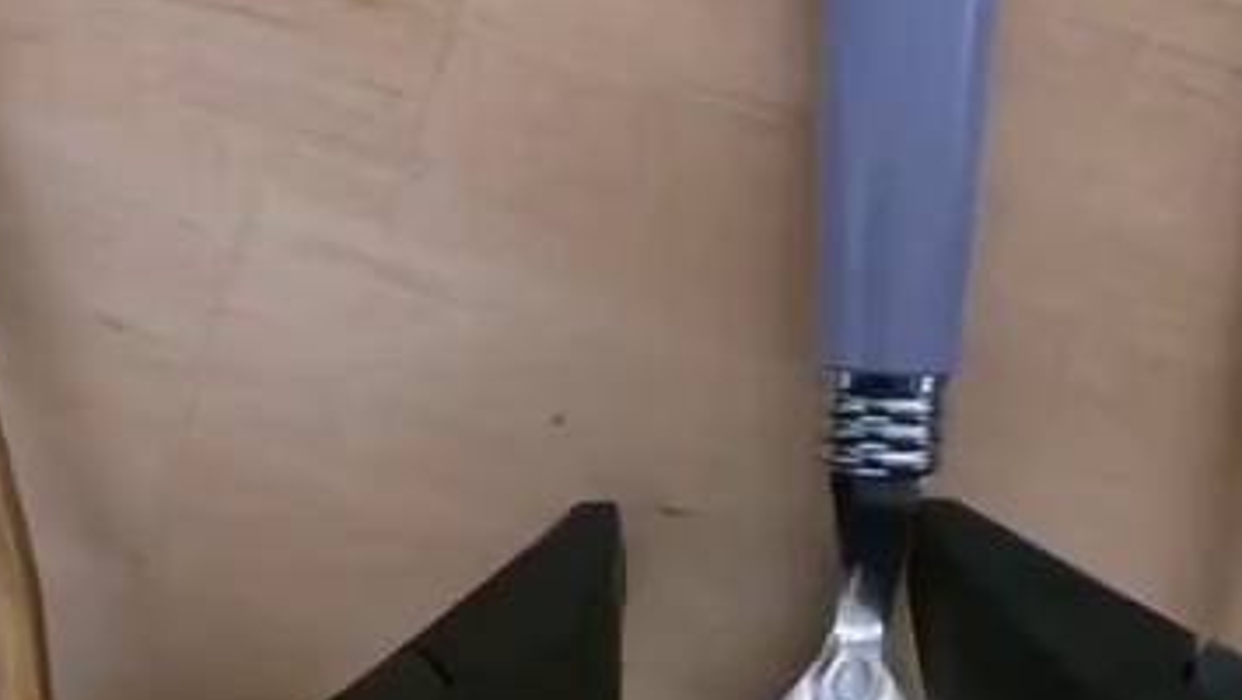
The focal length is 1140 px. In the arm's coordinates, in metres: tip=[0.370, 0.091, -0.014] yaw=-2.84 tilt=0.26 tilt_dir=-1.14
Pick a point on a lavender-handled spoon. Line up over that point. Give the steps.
Lavender-handled spoon: at (893, 96)
Where the gripper would land: (784, 538)
Error right in the picture ≈ 0.007 m
Error up in the picture ≈ 0.040 m
Picture right, in the arm's axes = (cos(yaw), sin(yaw)) = (cos(-2.84), sin(-2.84)) = (-0.955, -0.297)
Picture up, in the arm's axes = (-sin(yaw), cos(yaw)) = (0.297, -0.955)
Move = error right × picture right + error up × picture up = 0.007 × (-0.955, -0.297) + 0.040 × (0.297, -0.955) = (0.005, -0.040) m
Target = tip + move = (0.370, 0.091) + (0.005, -0.040) = (0.375, 0.051) m
Distance to move = √(0.005² + (-0.040)²) = 0.040 m
Lined up before moving (within 0.02 m)? 0.040 ≥ 0.02, so no
